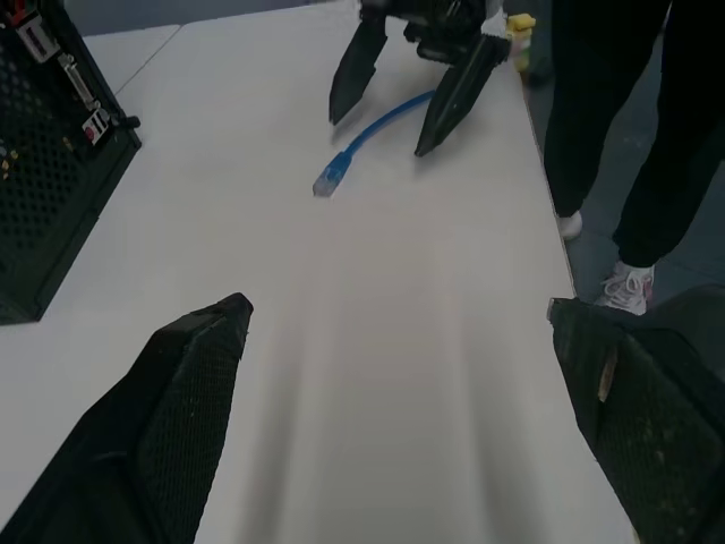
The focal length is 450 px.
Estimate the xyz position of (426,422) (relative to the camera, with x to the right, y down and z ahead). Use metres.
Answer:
(0.025, 0.058, 0.176)

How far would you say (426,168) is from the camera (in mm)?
277

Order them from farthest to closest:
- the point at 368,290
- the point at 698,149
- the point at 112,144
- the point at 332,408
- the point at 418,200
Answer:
the point at 698,149, the point at 112,144, the point at 418,200, the point at 368,290, the point at 332,408

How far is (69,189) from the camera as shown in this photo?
0.285 metres

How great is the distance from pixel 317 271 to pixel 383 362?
6.5cm

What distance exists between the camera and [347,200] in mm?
269

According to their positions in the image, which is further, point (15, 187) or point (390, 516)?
point (15, 187)

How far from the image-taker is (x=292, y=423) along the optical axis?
184mm

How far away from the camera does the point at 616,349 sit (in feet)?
0.247

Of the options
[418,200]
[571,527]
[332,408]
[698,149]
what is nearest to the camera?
[571,527]

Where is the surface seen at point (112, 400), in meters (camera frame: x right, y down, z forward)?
(-0.036, 0.018, 0.063)

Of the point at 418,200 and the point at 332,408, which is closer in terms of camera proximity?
the point at 332,408

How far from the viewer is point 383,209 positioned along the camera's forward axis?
258 mm

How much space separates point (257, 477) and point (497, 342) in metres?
0.113

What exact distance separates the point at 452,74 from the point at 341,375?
17.9 cm

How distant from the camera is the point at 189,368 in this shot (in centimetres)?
7.1

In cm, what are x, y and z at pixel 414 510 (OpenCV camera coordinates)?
(1.8, 8.3, 15.7)

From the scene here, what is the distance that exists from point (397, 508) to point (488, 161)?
0.657ft

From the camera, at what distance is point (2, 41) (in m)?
0.248

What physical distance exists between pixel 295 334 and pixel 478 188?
13.4 centimetres

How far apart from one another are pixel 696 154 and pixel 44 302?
0.940 meters

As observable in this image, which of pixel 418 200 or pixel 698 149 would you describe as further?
pixel 698 149

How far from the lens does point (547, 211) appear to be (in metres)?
0.239
